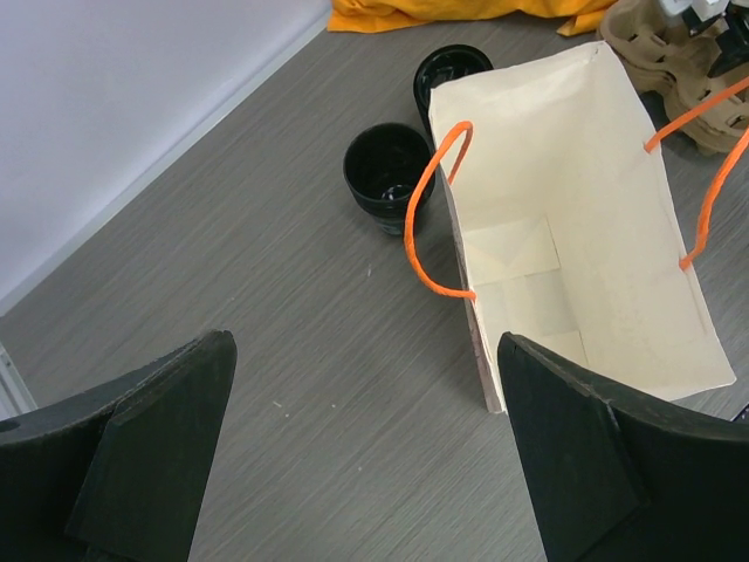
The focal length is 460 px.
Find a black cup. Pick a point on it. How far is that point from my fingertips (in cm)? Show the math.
Where the fingertips would meet: pixel (365, 339), depth ≈ 14.9 cm
Black cup: pixel (386, 160), depth ≈ 49.7 cm
Forward = object depth - fingertip depth = 49.7 - 14.9 = 34.8 cm
Right of the fingertips ≈ 1.6 cm
Down from the fingertips ≈ -15.1 cm
Straight-line distance = √(forward² + right² + down²) = √(34.8² + 1.6² + (-15.1)²) = 38.0 cm
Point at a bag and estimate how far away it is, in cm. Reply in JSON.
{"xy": [570, 245], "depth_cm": 45.5}
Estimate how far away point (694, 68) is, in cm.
48.4
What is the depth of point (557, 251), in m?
0.520
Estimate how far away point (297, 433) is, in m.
0.517
